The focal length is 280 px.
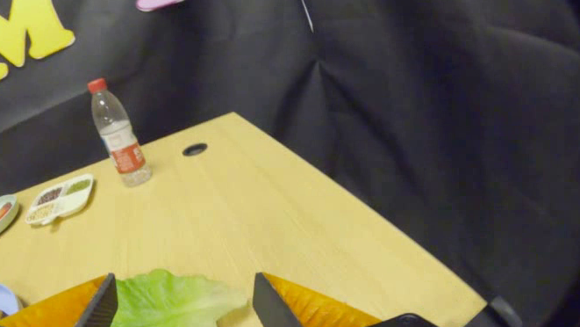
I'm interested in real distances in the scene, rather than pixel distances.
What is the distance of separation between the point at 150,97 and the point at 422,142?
2.653 feet

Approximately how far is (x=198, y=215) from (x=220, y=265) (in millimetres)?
106

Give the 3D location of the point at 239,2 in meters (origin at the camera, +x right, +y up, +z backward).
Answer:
(-0.119, 0.593, -0.765)

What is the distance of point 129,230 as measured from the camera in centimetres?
33.8

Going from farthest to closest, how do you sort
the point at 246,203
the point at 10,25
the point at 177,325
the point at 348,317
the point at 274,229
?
the point at 10,25 > the point at 246,203 > the point at 274,229 > the point at 177,325 > the point at 348,317

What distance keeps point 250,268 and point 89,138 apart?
0.731 m

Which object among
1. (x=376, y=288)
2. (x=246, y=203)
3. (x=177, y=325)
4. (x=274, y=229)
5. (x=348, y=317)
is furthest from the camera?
(x=246, y=203)

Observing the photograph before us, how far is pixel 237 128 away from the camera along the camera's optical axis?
59.3cm

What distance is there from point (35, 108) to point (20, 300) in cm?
67.3

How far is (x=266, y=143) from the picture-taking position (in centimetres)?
50.6

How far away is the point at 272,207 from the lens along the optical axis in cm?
34.5

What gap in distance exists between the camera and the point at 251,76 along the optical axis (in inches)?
34.97

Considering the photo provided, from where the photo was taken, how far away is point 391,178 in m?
0.893

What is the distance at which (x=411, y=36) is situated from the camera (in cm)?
58.1

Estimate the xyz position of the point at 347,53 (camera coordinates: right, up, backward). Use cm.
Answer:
(20.1, 37.5, -80.5)

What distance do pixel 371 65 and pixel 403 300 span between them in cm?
71.9

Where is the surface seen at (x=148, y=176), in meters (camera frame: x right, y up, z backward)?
(-0.254, -0.029, -0.469)

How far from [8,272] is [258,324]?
1.352 ft

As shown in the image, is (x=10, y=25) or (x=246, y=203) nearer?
(x=246, y=203)

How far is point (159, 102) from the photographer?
773 millimetres

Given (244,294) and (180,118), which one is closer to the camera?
(244,294)

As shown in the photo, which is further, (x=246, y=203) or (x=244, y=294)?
(x=246, y=203)

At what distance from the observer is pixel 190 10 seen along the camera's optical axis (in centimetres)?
71.0
